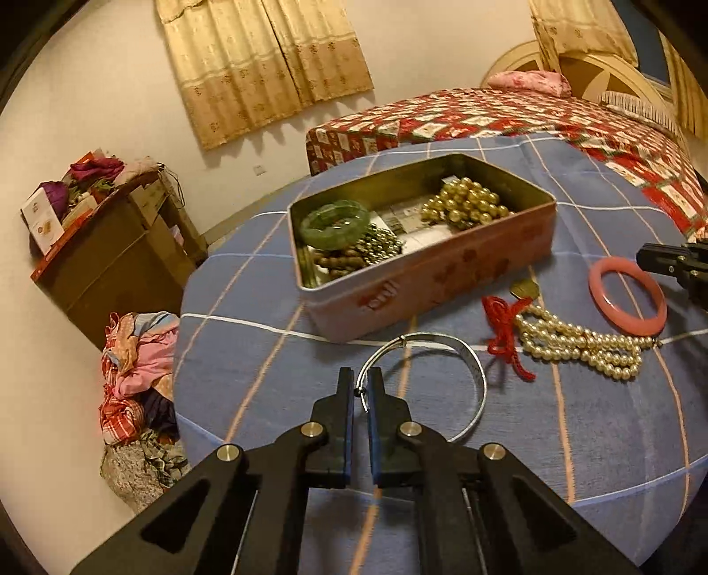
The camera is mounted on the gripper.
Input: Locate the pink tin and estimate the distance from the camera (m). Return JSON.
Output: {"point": [443, 283], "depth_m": 0.166}
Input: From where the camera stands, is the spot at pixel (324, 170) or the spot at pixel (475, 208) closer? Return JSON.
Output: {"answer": "spot at pixel (475, 208)"}
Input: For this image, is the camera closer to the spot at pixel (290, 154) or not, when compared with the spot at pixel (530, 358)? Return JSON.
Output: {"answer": false}
